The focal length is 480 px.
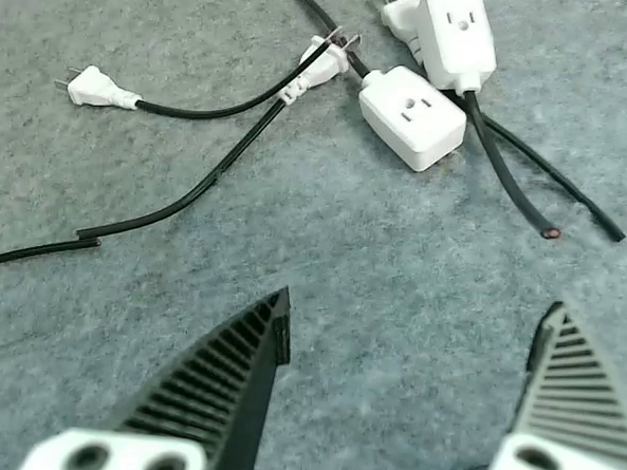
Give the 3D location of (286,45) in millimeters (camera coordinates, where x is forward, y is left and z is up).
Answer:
(277, 16, 110)

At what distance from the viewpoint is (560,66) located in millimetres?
237

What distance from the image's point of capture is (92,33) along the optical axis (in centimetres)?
31.1

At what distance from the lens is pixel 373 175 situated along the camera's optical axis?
23.2 cm

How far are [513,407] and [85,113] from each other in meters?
0.271

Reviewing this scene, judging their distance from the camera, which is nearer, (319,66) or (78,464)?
(78,464)

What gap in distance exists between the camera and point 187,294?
22.6 centimetres

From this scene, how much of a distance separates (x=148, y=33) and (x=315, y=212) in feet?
0.565

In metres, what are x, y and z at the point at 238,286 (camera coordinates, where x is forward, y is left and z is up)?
(0.223, 0.035, -0.024)

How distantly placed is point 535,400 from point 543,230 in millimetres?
129

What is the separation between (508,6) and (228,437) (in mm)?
264

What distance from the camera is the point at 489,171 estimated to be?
0.222 meters

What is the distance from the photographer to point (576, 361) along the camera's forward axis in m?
0.095

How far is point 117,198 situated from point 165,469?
0.206 m

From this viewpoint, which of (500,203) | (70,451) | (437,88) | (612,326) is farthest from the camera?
(437,88)

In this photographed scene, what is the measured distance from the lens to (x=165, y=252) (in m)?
0.236

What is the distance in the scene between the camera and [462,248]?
0.210 m

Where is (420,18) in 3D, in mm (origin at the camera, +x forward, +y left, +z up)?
(239, -53, 108)

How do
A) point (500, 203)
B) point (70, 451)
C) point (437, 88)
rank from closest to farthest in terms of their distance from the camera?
1. point (70, 451)
2. point (500, 203)
3. point (437, 88)

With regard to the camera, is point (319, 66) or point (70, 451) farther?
point (319, 66)

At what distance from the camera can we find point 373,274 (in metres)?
0.213

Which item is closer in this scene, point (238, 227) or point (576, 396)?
point (576, 396)

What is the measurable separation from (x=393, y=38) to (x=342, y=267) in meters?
0.136
